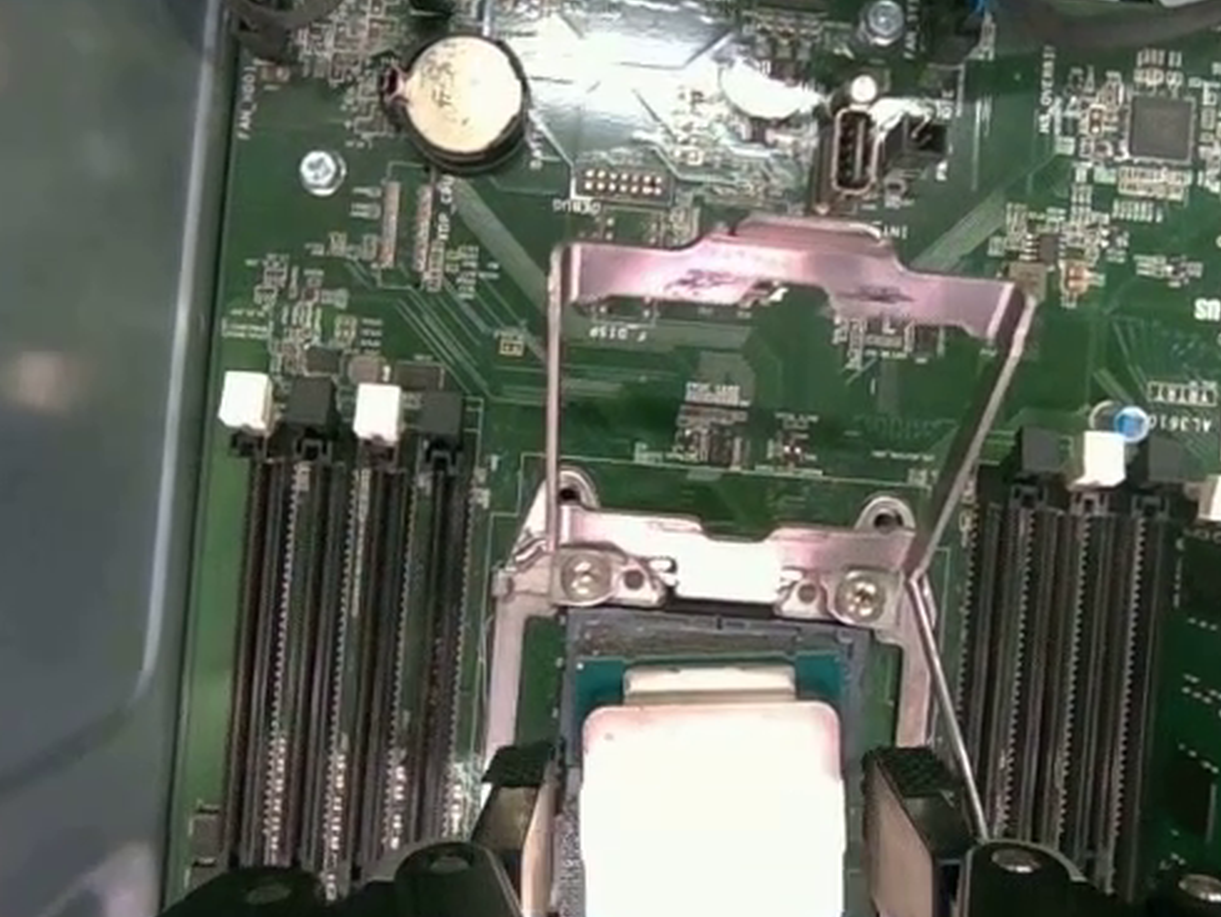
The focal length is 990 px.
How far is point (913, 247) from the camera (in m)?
0.175
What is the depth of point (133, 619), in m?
0.156
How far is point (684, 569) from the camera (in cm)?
16.5
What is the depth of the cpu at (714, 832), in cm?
16.0
